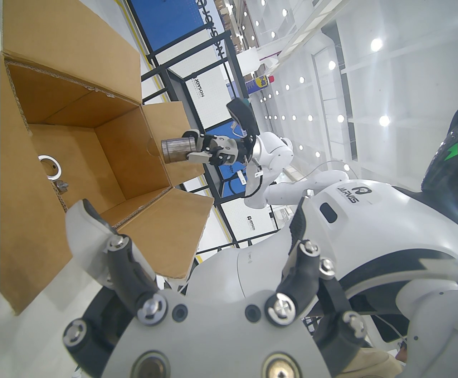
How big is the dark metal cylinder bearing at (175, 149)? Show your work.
Real span ≈ 6.9 cm
Edge pixels: (162, 152), (195, 147)
Span in pixels = √((195 − 162)² + (152 − 147)²) = 33 px
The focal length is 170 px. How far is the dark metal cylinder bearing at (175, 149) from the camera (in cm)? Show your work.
Depth = focal length × real span ÷ span in pixels = 170 × 6.9 ÷ 33 = 35.5 cm
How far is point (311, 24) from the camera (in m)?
3.476
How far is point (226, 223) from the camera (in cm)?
375.6
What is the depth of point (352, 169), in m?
4.747
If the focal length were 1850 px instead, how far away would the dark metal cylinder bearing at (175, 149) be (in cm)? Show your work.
Depth = focal length × real span ÷ span in pixels = 1850 × 6.9 ÷ 33 = 386.8 cm
